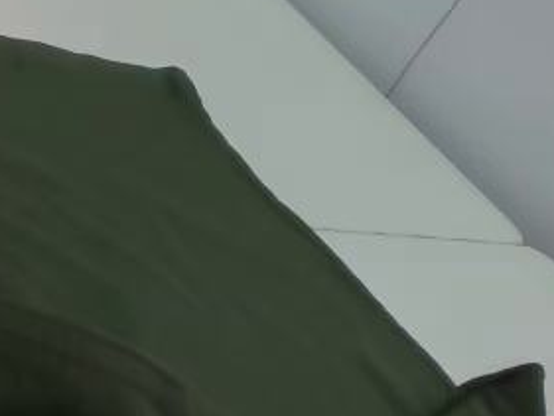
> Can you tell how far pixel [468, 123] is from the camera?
roughly 38.6in
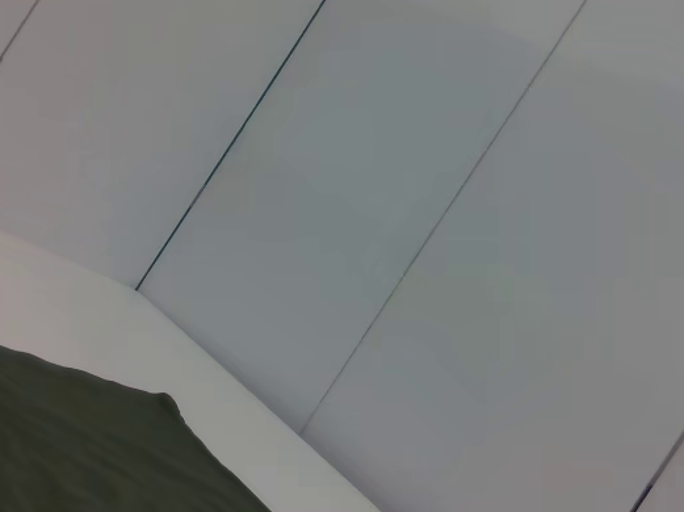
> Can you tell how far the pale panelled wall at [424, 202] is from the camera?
roughly 43.8in
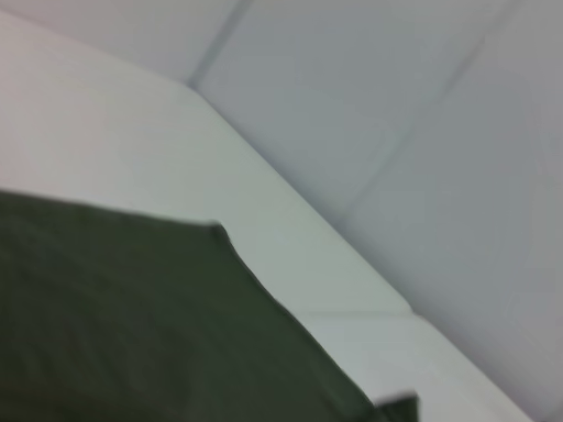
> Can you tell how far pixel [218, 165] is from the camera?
roughly 35.5in
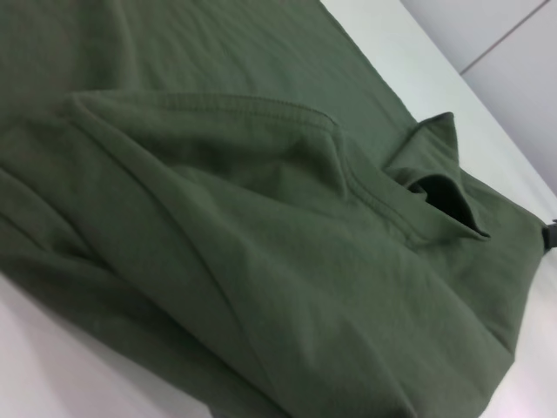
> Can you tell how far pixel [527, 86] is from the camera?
roughly 33.8in
